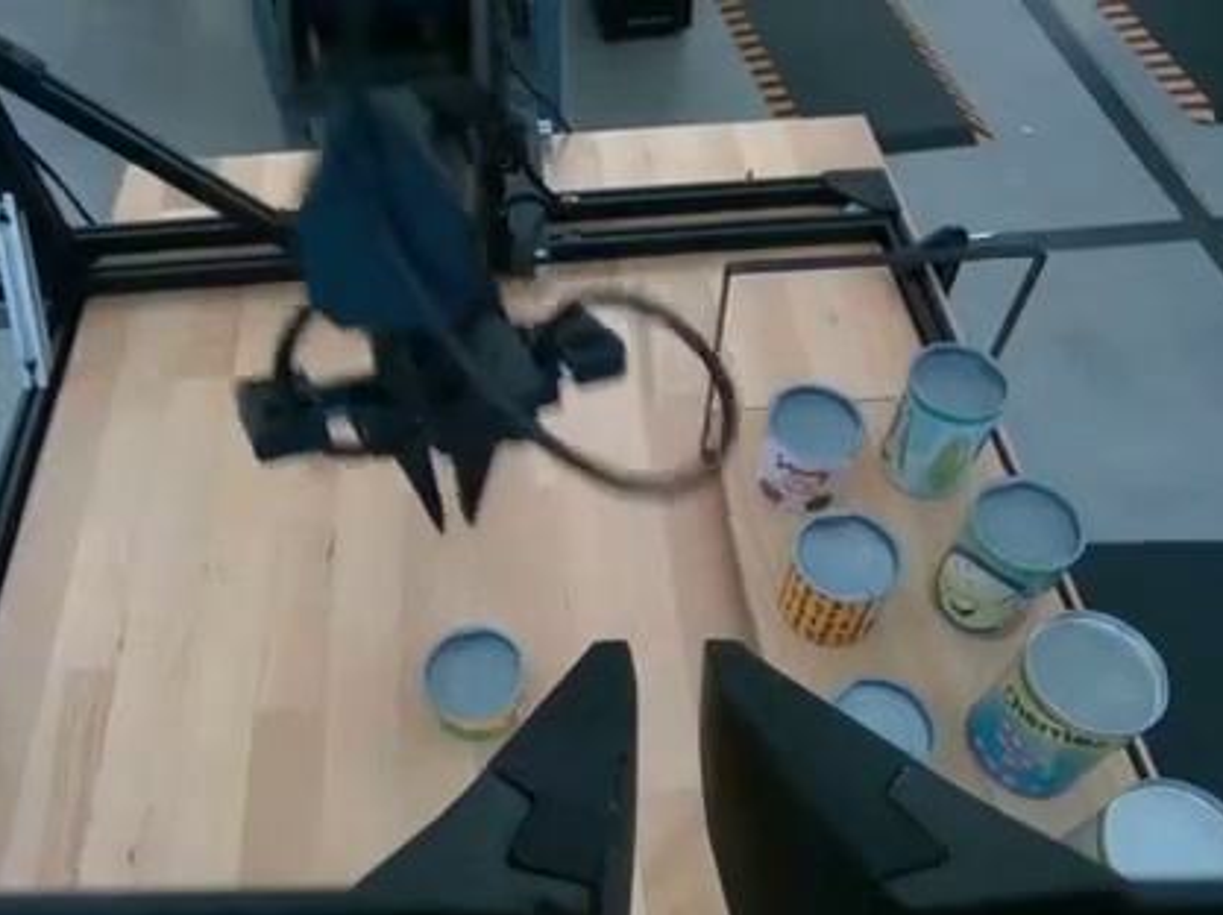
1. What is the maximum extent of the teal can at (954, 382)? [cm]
Best guess, 9.9 cm.
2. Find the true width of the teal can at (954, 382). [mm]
The teal can at (954, 382): about 58 mm.
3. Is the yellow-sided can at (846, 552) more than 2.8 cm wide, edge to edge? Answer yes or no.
Yes
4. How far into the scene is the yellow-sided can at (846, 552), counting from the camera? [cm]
I'd estimate 56.4 cm.
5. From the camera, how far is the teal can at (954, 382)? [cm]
Estimated at 60.5 cm.
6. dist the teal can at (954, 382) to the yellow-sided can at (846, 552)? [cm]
The distance is about 14.1 cm.
